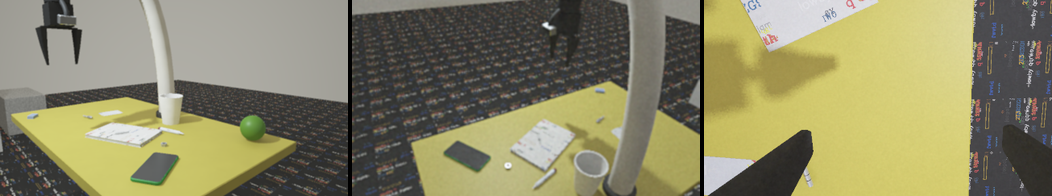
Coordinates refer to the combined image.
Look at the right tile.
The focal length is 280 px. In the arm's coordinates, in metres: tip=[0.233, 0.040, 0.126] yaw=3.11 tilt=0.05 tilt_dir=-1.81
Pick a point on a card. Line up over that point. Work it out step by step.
Card: pixel (712, 172)
Spot straight below the gripper: (903, 57)
Error right in the picture ~ -0.244 m
Error up in the picture ~ -0.140 m
Picture right, in the arm's axes = (cos(yaw), sin(yaw)) = (cos(3.11), sin(3.11)) = (-1.000, 0.032)
Picture up, in the arm's axes = (-sin(yaw), cos(yaw)) = (-0.032, -1.000)
Move = error right * picture right + error up * picture up = -0.244 * (-1.000, 0.032) + (-0.140) * (-0.032, -1.000) = (0.248, 0.132) m
Target = tip + move = (0.233, 0.040) + (0.248, 0.132) = (0.481, 0.172) m
Length of the move = sqrt(0.248**2 + 0.132**2) = 0.281 m
Lined up already (within 0.02 m)? 0.281 >= 0.02, so no
